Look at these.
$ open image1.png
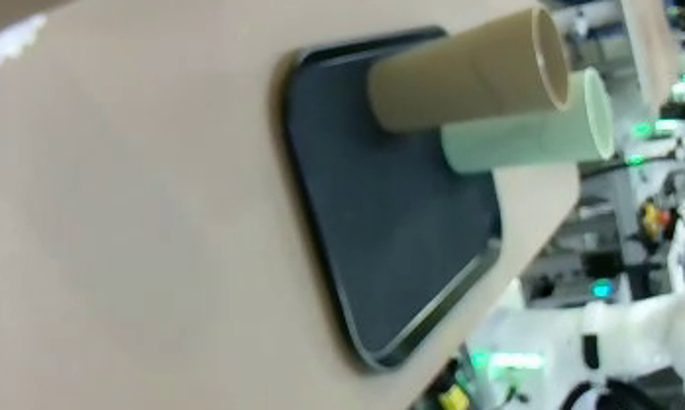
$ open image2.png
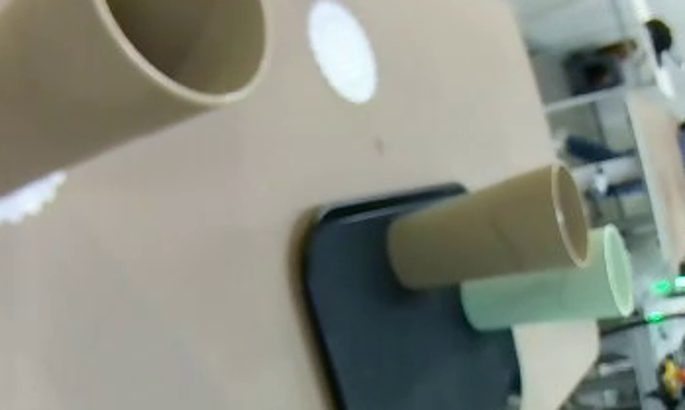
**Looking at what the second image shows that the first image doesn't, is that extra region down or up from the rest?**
Up.

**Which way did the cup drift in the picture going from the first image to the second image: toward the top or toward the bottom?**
Toward the bottom.

